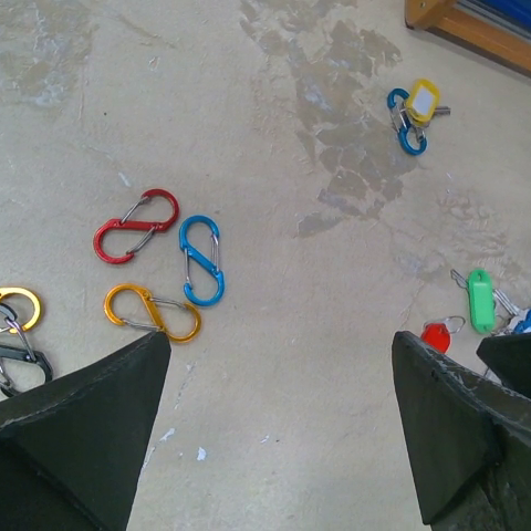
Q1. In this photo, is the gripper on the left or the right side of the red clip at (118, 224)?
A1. Right

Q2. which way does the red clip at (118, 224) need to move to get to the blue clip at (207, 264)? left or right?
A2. Right

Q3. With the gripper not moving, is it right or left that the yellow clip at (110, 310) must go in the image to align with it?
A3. Right

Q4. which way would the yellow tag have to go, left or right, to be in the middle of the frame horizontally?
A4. Left

